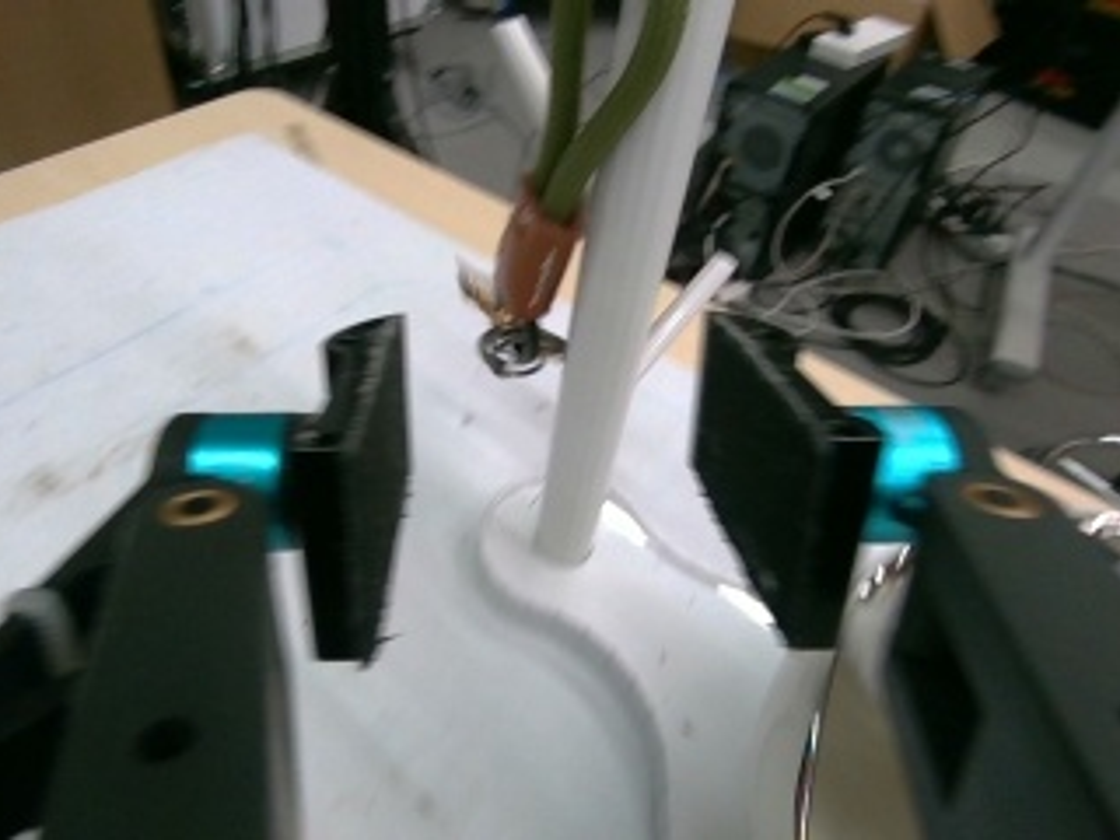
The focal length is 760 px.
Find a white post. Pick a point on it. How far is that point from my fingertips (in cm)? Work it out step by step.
Where the fingertips would meet: at (552, 463), depth ≈ 11.2 cm
White post: at (638, 183), depth ≈ 16.1 cm
Ahead = object depth − fingertip depth = 16.1 − 11.2 = 4.9 cm
Right of the fingertips ≈ 2.2 cm
Down from the fingertips ≈ -5.6 cm
Distance = √(ahead² + right² + down²) = √(4.9² + 2.2² + (-5.6)²) = 7.8 cm
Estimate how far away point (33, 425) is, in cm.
30.4
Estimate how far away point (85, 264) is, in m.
0.381
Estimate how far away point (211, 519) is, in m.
0.072
